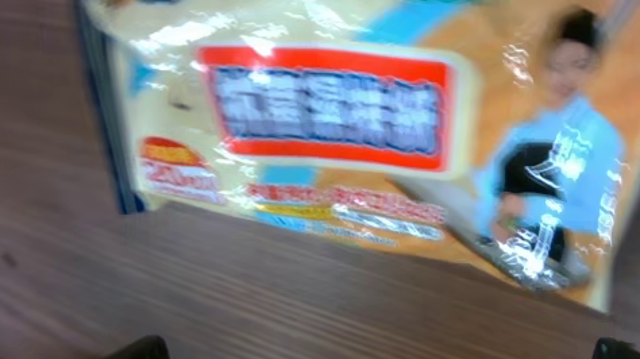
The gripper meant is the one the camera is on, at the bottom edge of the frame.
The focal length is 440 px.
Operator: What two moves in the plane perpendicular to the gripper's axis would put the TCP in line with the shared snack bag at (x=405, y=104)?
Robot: right 8 mm; up 41 mm
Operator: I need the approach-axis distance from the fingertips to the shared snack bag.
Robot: 65 mm
